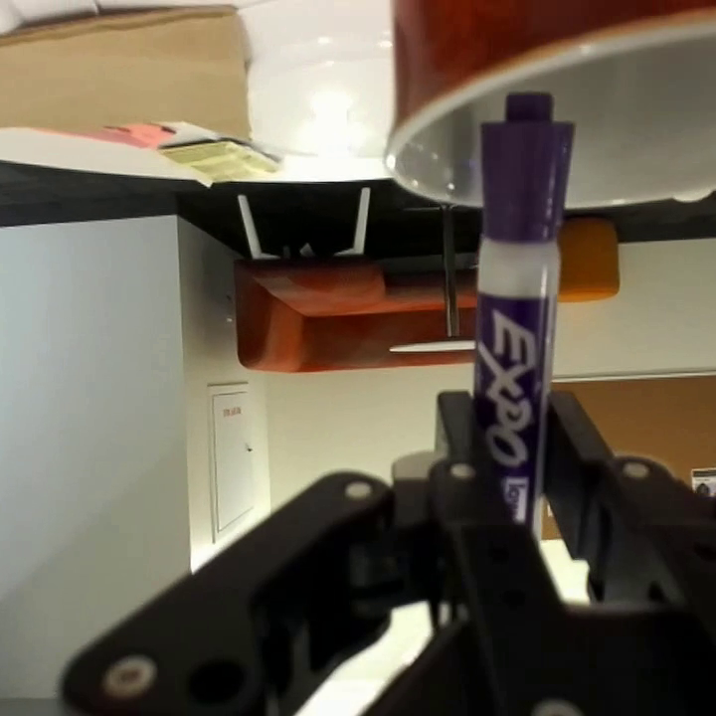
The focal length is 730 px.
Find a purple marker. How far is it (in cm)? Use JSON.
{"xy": [527, 142], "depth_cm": 13.3}
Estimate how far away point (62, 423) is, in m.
3.393
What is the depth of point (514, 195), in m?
0.138
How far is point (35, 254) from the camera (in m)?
3.432
